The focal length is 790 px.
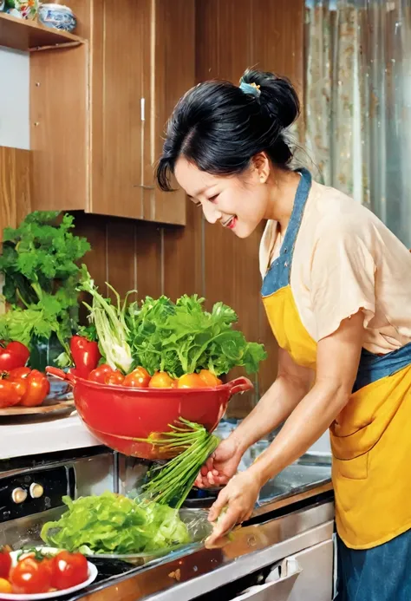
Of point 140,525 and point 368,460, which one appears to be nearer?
point 140,525

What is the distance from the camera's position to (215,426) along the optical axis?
5.16 ft

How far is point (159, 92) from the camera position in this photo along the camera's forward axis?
3.06m

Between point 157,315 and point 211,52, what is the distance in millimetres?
2414

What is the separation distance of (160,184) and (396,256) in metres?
0.49

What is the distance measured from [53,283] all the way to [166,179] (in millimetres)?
1089

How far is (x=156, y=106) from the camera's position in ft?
9.93

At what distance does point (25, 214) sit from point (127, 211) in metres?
0.40

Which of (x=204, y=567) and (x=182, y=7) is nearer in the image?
(x=204, y=567)

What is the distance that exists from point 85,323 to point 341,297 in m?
1.69

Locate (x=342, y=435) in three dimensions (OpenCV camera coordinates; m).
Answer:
(0.28, 0.28, 1.63)

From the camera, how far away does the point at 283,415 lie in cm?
175

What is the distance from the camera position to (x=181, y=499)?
1.48 meters

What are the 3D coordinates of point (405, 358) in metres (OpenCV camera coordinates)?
(0.40, 0.12, 1.58)

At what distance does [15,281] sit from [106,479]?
0.94 meters

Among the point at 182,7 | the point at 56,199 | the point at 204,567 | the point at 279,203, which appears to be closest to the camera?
the point at 204,567

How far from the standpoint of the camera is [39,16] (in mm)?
2592

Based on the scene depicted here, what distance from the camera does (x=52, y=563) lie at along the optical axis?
1.13m

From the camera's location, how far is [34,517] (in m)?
1.52

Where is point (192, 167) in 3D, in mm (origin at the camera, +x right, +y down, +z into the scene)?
(-26, -253, 1511)

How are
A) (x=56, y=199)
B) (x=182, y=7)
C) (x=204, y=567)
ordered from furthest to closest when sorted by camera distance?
(x=182, y=7)
(x=56, y=199)
(x=204, y=567)

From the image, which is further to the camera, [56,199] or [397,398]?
[56,199]

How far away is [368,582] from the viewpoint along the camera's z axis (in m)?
1.62
